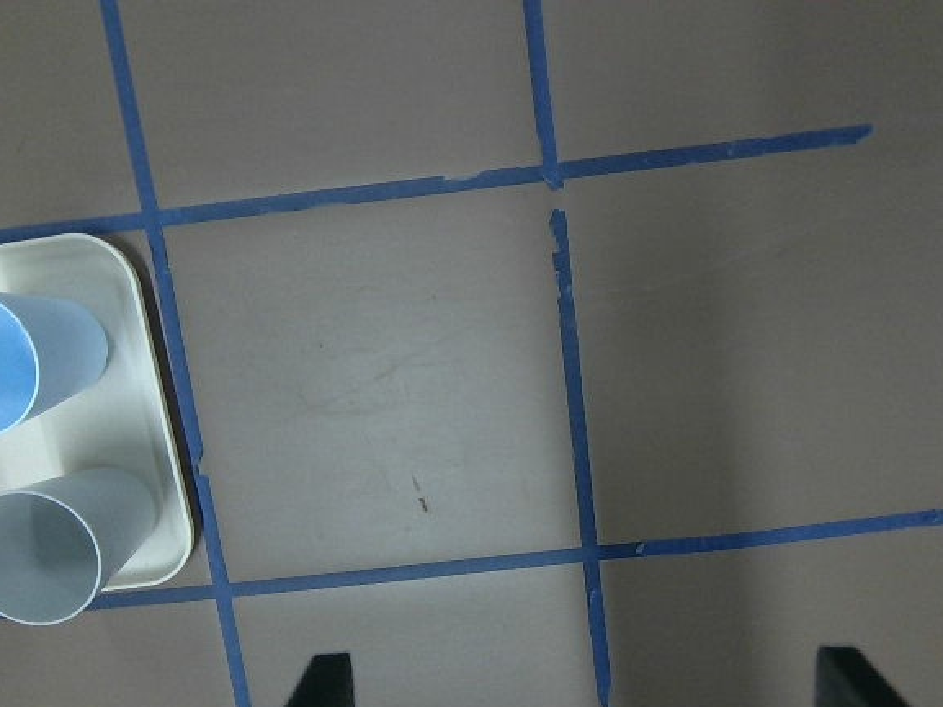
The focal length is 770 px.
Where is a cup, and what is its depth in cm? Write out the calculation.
Location: (71, 554)
Edge pixels: (74, 474), (74, 614)
Span in the image = 614 − 474 = 140 px
Real span ≈ 7.8 cm
Distance from the camera = focal length × real span / span in the image = 770 × 7.8 / 140 = 42.9 cm
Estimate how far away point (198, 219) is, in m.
0.450
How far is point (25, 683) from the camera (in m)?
0.522
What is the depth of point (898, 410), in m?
0.474
